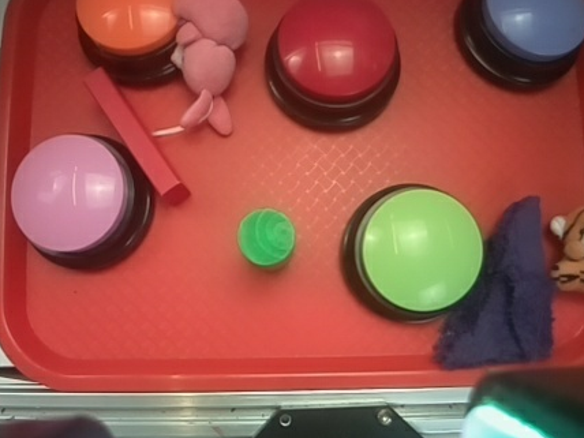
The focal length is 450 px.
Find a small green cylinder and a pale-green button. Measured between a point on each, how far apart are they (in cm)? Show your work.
Small green cylinder: at (266, 239), depth ~ 23.7 cm
Pale-green button: at (420, 251), depth ~ 25.6 cm
Offset in the image plane ~ 8.7 cm
Depth offset = 25.6 - 23.7 = 1.9 cm
Distance = sqrt(offset in the image plane**2 + depth offset**2) = sqrt(8.7**2 + 1.9**2) = 8.9 cm
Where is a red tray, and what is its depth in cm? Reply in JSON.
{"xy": [292, 339], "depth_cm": 29.1}
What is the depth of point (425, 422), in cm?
28.0
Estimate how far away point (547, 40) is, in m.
0.27
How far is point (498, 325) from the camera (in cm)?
26.8
